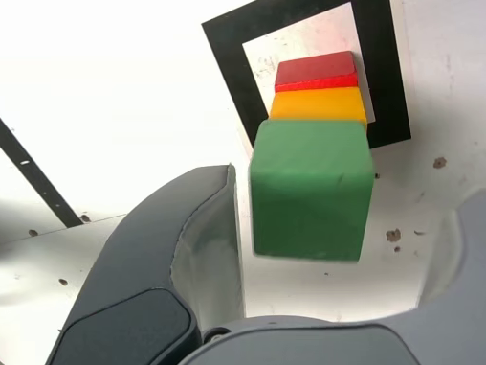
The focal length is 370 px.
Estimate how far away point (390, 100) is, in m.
0.219
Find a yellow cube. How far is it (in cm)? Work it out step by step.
Pixel: (328, 102)
Opposite edges: (273, 98), (363, 108)
Apparent size = √((363 − 273)² + (108 − 98)²) = 91 px
Actual size ≈ 4.3 cm
Distance from the camera = focal length × actual size / apparent size = 370 × 4.3 / 91 = 17.5 cm
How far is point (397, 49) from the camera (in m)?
0.202
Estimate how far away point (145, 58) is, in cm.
22.9
